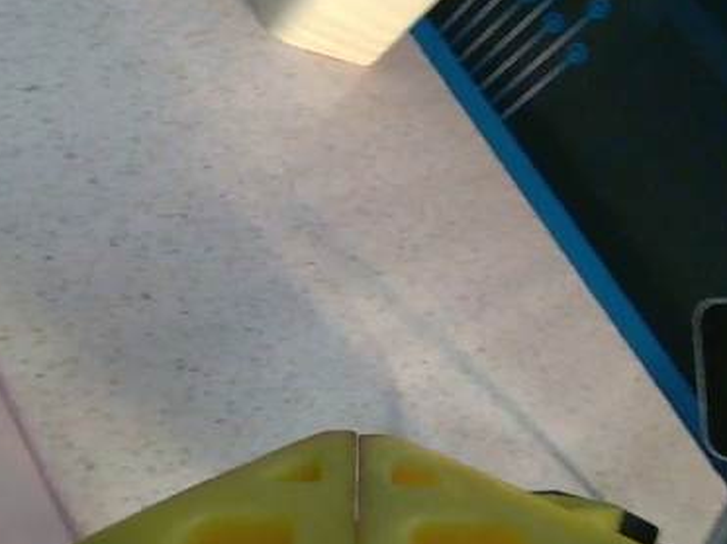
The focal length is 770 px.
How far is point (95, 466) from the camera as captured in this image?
0.309 metres

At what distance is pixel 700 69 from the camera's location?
614 millimetres

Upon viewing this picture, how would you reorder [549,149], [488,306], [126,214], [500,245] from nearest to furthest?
[126,214]
[488,306]
[500,245]
[549,149]

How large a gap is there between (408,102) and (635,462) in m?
0.320

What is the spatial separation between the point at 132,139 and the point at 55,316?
12.2cm

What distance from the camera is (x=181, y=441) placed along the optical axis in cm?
33.8

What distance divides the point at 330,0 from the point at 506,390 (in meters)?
0.292

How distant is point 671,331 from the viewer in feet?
2.239

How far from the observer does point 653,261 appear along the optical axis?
67.7 centimetres

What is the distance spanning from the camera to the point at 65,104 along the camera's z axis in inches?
15.45

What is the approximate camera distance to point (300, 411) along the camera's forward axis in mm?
388

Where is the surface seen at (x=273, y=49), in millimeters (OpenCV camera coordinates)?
(-65, -161, 539)

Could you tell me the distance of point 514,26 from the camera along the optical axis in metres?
0.703

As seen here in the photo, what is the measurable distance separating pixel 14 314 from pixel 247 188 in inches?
6.50

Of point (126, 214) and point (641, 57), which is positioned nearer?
point (126, 214)

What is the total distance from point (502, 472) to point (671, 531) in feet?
0.511

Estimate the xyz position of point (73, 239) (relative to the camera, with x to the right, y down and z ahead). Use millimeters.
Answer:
(-136, -15, 354)

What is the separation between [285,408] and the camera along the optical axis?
0.383m

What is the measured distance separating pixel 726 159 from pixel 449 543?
24.73 inches

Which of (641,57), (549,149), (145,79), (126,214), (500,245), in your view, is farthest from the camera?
(549,149)

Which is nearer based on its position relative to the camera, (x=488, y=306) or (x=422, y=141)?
(x=488, y=306)

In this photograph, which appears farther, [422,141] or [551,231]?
[551,231]

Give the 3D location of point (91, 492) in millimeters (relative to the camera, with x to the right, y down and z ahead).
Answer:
(-106, 86, 303)
